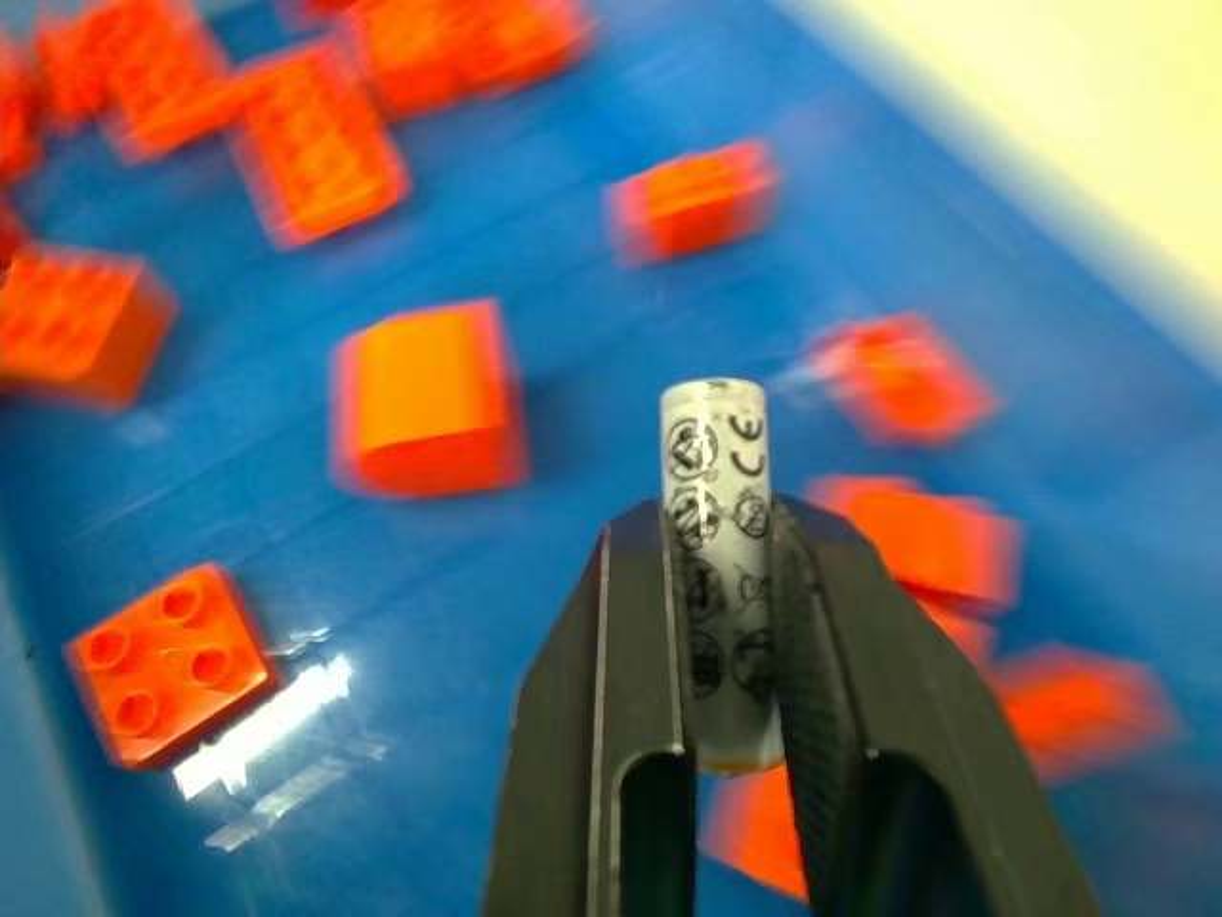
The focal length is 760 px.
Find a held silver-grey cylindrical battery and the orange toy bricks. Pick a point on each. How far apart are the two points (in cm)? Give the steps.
Held silver-grey cylindrical battery: at (716, 574), depth ≈ 8.8 cm
Orange toy bricks: at (426, 394), depth ≈ 16.2 cm
Difference in the image plane ≈ 5.8 cm
Depth difference = 16.2 - 8.8 = 7.4 cm
Total distance = √(difference in the image plane² + depth difference²) = √(5.8² + 7.4²) = 9.4 cm
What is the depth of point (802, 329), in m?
0.194
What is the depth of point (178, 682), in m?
0.155
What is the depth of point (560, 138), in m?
0.232
